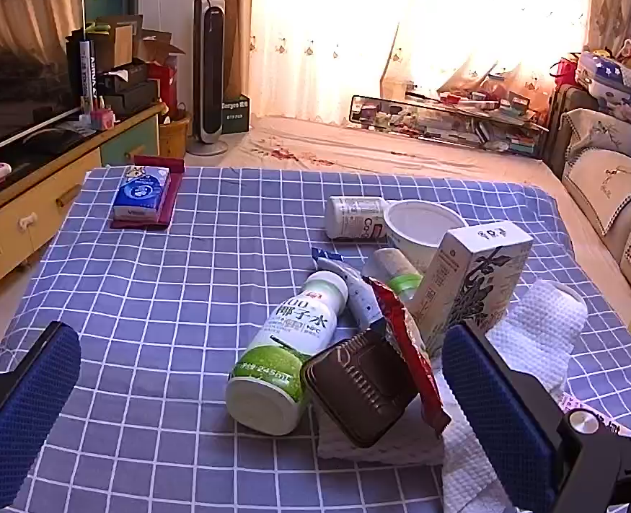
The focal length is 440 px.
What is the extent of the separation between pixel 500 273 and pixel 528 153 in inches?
100.61

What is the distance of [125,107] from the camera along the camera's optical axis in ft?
6.094

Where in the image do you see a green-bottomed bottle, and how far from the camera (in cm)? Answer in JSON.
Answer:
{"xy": [283, 358], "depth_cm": 28.1}

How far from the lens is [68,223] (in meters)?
0.466

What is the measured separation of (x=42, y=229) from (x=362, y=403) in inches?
61.09

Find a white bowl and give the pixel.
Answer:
[416,225]

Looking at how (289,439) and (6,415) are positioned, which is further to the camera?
(289,439)

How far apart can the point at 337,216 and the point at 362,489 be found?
0.292m

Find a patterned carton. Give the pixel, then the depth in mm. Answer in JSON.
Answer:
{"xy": [470, 283], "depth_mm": 307}

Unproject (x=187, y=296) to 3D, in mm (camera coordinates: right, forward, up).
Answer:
(-116, 397, -39)

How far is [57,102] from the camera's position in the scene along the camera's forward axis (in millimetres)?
1679

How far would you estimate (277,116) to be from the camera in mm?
2850

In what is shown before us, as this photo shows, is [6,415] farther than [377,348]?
No

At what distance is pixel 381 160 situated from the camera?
221.3cm

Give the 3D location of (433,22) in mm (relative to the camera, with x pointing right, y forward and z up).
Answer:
(810, 2515, 1467)

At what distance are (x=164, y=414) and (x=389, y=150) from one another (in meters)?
2.215

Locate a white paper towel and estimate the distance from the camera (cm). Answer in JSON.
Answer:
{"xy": [542, 329], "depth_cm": 29.0}

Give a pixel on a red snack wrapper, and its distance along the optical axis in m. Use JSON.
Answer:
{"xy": [405, 351], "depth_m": 0.256}

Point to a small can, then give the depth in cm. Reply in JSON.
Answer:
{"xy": [355, 218], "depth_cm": 48.4}

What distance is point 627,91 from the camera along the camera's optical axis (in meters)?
1.926

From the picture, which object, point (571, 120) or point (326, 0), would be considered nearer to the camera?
point (571, 120)

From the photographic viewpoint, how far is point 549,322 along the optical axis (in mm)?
289

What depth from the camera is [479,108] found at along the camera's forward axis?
2.553 metres
